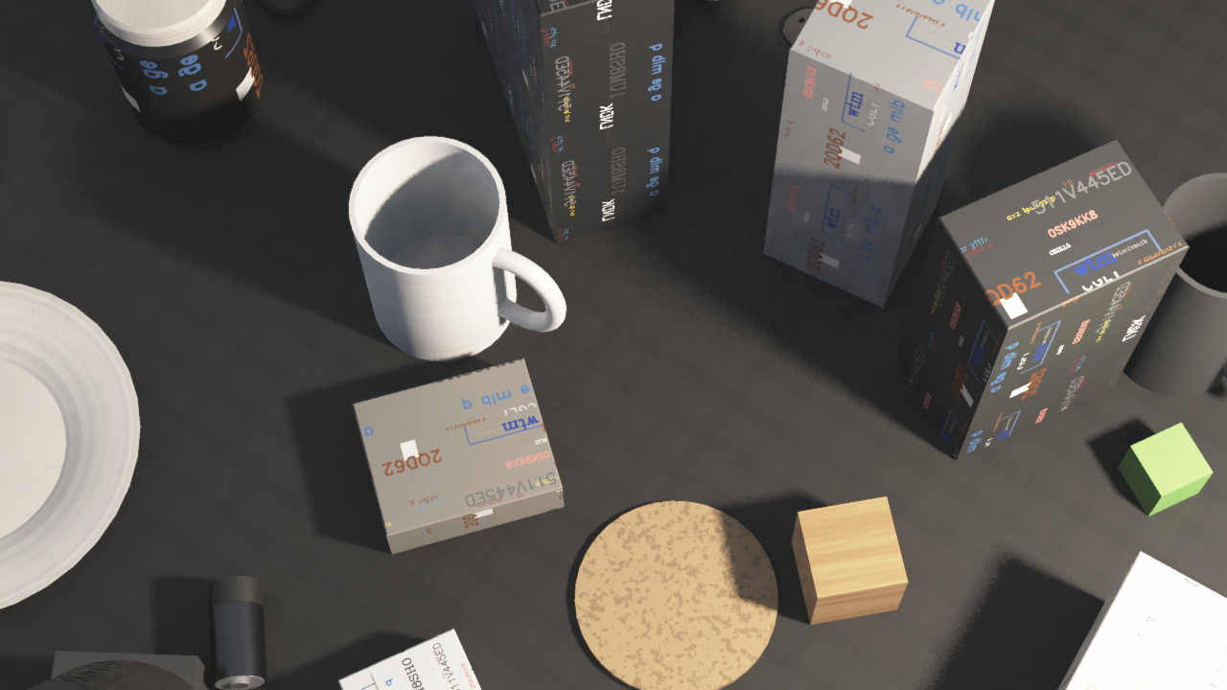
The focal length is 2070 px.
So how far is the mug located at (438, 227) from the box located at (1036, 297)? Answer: 336 mm
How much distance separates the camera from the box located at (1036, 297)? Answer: 911 mm
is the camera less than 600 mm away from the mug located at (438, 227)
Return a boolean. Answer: false
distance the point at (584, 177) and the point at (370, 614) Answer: 243 mm
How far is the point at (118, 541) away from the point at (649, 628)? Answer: 269 mm
